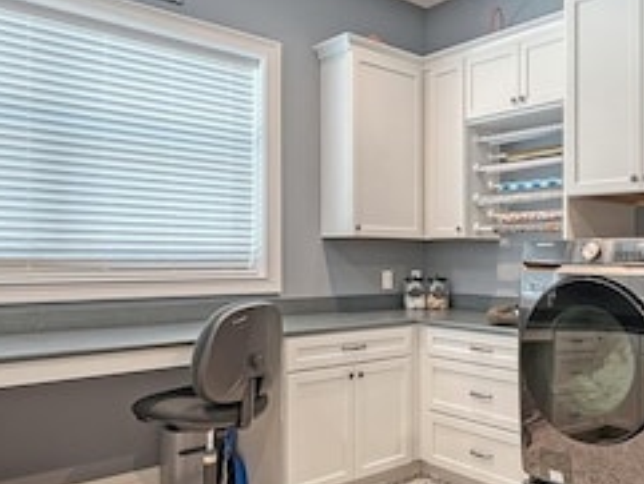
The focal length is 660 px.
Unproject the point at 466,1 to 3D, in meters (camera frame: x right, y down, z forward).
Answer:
(0.90, -1.45, 4.00)

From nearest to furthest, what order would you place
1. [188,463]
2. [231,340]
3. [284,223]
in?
[231,340], [188,463], [284,223]

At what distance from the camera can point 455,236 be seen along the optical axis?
3.66 metres

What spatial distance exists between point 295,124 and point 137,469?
189cm

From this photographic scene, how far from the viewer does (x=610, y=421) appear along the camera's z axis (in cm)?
200

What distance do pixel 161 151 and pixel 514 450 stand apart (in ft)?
7.18

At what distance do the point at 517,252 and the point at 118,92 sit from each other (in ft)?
6.89

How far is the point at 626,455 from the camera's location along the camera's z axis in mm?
1940

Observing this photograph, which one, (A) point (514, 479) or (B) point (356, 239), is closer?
(A) point (514, 479)

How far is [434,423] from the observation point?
128 inches

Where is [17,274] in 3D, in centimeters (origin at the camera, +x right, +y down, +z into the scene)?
(-115, 15, 308)

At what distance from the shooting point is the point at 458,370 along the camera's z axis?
123 inches

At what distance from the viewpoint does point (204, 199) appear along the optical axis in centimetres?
358

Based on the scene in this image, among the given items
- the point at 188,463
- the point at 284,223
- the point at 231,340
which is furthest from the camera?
the point at 284,223

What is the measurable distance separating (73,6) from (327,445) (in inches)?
86.0

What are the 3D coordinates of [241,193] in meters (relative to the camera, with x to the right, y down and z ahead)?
(-0.36, -0.24, 3.69)

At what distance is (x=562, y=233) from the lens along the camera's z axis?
2903mm

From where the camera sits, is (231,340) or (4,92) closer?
(231,340)

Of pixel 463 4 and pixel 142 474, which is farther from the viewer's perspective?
pixel 463 4

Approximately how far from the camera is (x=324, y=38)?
388 cm

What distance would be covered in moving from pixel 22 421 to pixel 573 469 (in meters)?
2.21

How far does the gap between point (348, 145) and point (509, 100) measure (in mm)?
897

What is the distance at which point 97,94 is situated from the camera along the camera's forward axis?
11.0 feet
